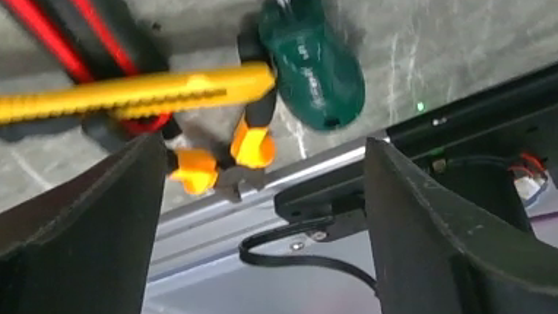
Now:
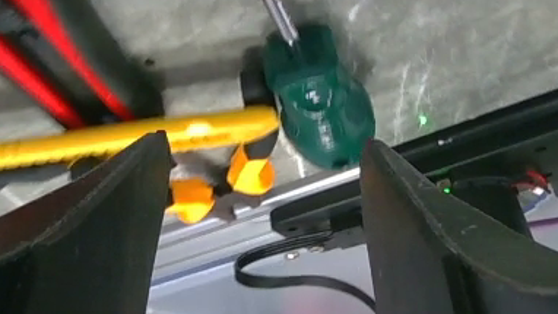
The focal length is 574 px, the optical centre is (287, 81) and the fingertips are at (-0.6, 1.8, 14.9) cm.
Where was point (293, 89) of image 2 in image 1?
[284, 44]
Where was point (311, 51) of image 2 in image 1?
[301, 10]
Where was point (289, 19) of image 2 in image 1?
out of view
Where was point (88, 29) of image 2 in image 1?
out of view
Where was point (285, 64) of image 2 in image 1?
[277, 22]
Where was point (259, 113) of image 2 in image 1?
[254, 68]
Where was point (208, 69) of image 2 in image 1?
[209, 35]
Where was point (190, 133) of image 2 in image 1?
[191, 87]
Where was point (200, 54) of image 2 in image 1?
[202, 20]
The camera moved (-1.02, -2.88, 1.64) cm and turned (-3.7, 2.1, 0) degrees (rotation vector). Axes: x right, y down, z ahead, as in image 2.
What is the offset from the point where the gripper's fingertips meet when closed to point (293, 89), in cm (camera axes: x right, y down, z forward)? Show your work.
Match in image 1: (284, 44)
Lens distortion: small
With the camera's turn undone = (284, 44) rotated by (3.7, -2.1, 0) degrees = (263, 7)
Parallax in y = 7 − 89 = -82 px
Pixels from centre = 7 − 81 = -74 px
Depth = (focal length × move down − pixels from centre × move ahead) ÷ parallax = (574 × (-2.88) − (-74) × 1.64) ÷ (-82) = (-1653.12 − (-121.36)) ÷ (-82) = -1531.76 ÷ (-82) = 18.7 cm
Right of the camera = (x − centre x) × depth ÷ focal length = (293 − 287) × 18.7 ÷ 574 = 0.2 cm
Down from the camera = (y − centre y) × depth ÷ focal length = (89 − 81) × 18.7 ÷ 574 = 0.3 cm
From the fingertips = (right, down, depth) − fingertips = (0.2, 0.3, 18.7) − (-0.6, 1.8, 14.9) = (0.8, -1.5, 3.8) cm
Between the fingers? no
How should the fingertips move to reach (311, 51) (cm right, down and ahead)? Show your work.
Match in image 1: (301, 10)
Lens distortion: small
With the camera's turn undone = (301, 10) rotated by (3.7, -2.1, 0) degrees = (280, -28)
Parallax in y = -28 − 51 = -79 px
Pixels from centre = -28 − 81 = -109 px
Depth = (focal length × move down − pixels from centre × move ahead) ÷ parallax = (574 × (-2.88) − (-109) × 1.64) ÷ (-79) = (-1653.12 − (-178.76)) ÷ (-79) = -1474.36 ÷ (-79) = 18.7 cm
Right of the camera = (x − centre x) × depth ÷ focal length = (311 − 287) × 18.7 ÷ 574 = 0.8 cm
Down from the camera = (y − centre y) × depth ÷ focal length = (51 − 81) × 18.7 ÷ 574 = -1.0 cm
From the fingertips = (right, down, depth) − fingertips = (0.8, -1.0, 18.7) − (-0.6, 1.8, 14.9) = (1.4, -2.8, 3.8) cm
Between the fingers? no
